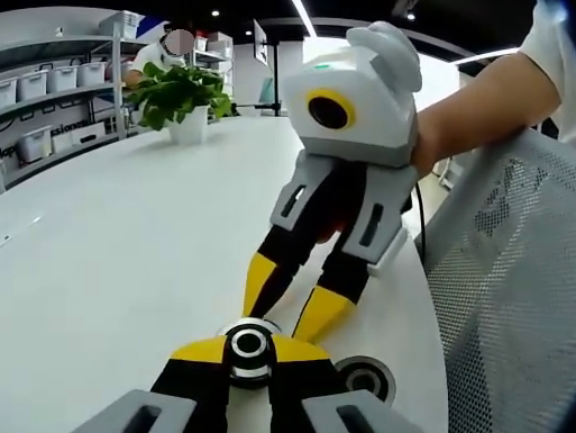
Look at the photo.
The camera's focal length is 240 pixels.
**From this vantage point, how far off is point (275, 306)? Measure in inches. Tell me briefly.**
In camera coordinates, point (275, 306) has a depth of 6.7 inches.

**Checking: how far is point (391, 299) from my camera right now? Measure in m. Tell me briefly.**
Seen from the camera, point (391, 299) lies at a depth of 0.180 meters.

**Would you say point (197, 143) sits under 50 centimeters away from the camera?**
no

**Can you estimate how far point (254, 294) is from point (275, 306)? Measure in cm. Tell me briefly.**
The segment joining point (275, 306) and point (254, 294) has a length of 3.0 centimeters.

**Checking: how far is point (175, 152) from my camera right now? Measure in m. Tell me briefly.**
The camera sees point (175, 152) at a depth of 0.610 meters.

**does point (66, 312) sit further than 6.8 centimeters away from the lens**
yes

